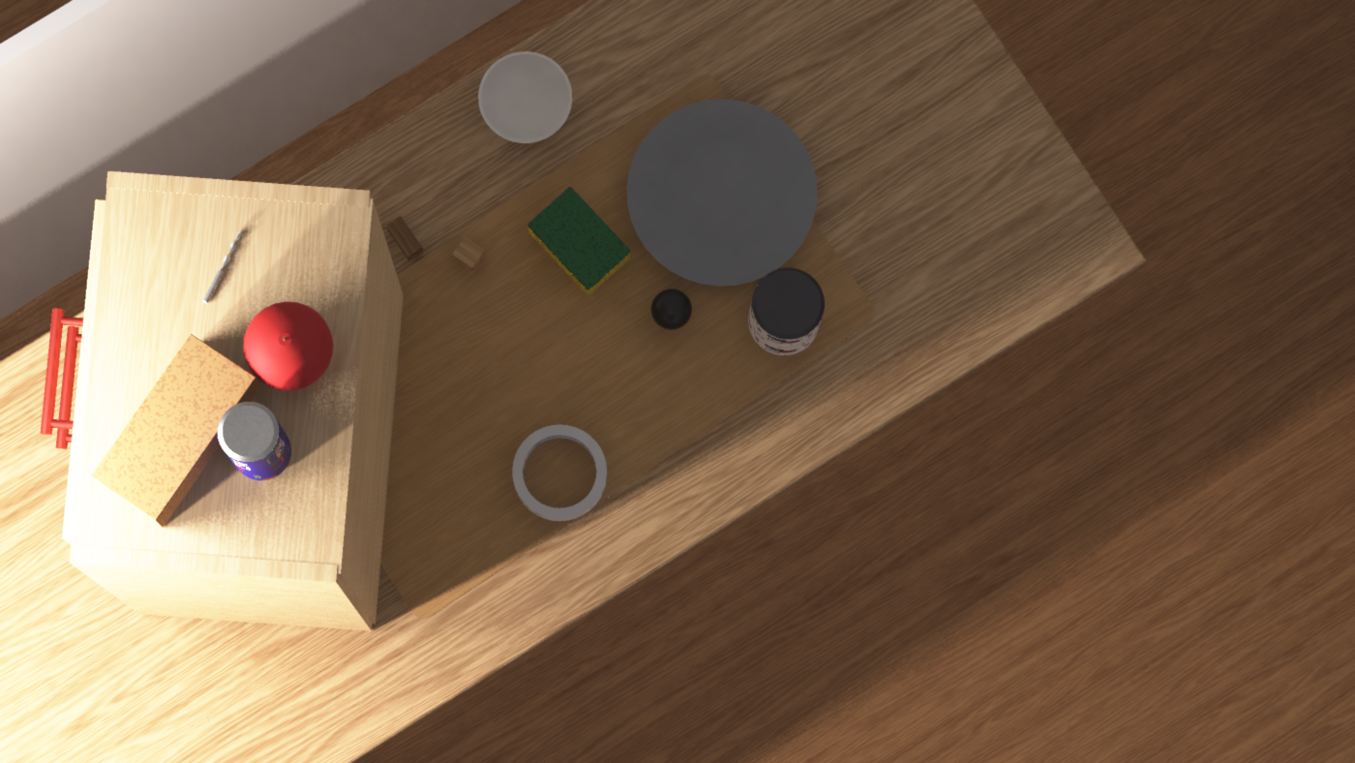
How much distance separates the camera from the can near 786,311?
3.79 m
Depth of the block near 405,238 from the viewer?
3.89 m
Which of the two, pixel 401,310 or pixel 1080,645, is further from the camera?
pixel 1080,645
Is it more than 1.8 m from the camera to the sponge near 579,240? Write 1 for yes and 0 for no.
1
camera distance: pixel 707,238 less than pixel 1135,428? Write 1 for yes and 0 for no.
1
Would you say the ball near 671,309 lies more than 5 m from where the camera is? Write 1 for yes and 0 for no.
0
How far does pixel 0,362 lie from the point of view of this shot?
3.89 m
